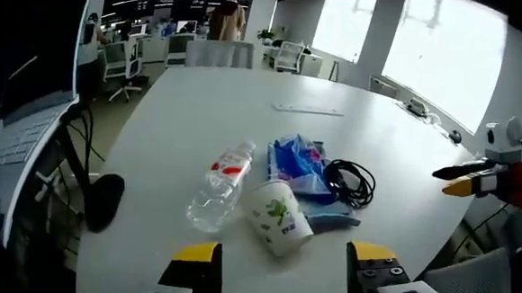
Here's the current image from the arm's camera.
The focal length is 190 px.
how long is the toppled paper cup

8.8 centimeters

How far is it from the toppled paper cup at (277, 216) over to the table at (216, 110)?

39.7 centimeters

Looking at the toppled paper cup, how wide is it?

6.1 centimeters

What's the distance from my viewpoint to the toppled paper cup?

20.8 centimeters

